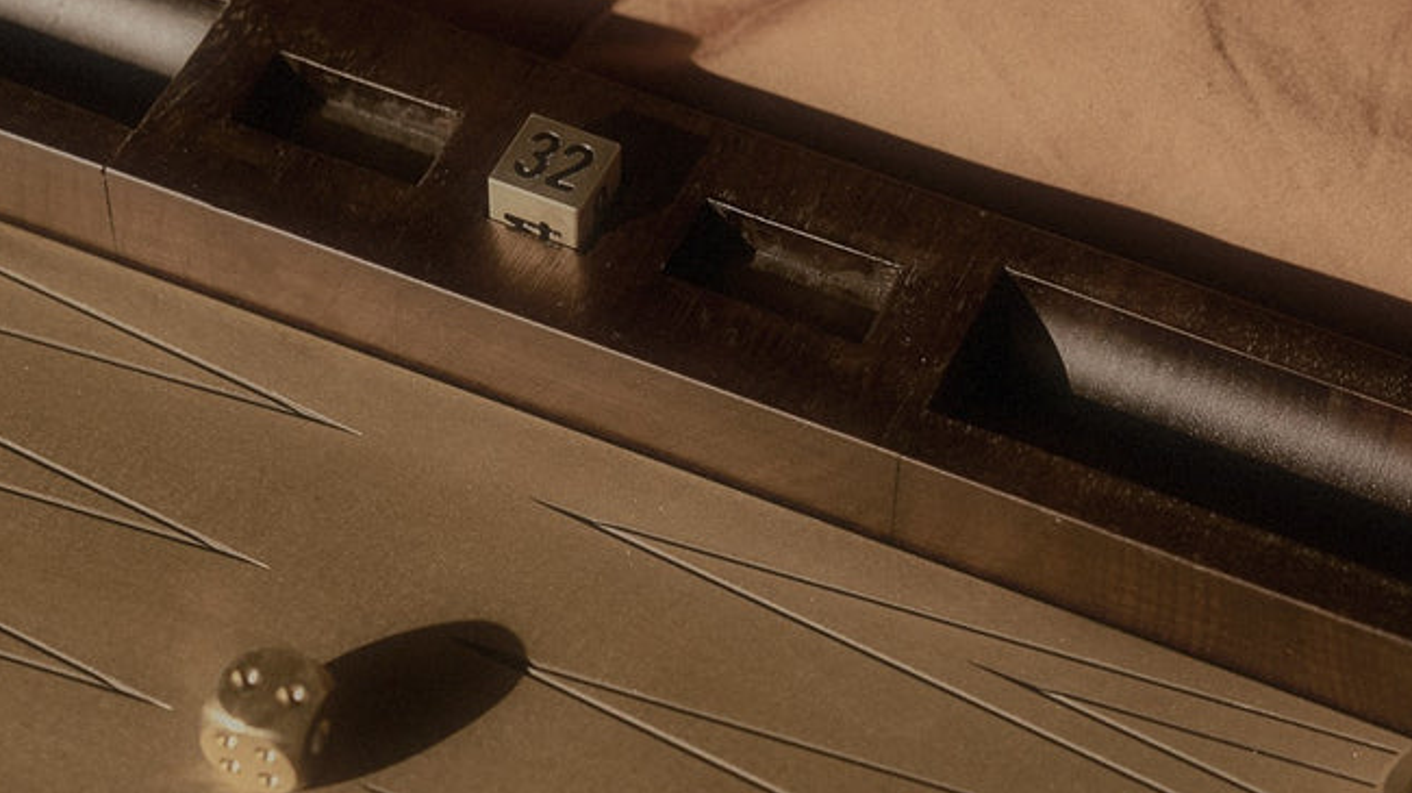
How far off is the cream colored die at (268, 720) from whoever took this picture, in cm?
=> About 49.8 cm
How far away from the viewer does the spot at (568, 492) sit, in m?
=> About 0.536 m
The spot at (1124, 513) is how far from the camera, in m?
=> About 0.510 m
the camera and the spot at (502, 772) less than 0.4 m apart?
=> No
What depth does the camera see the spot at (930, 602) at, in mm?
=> About 524 mm
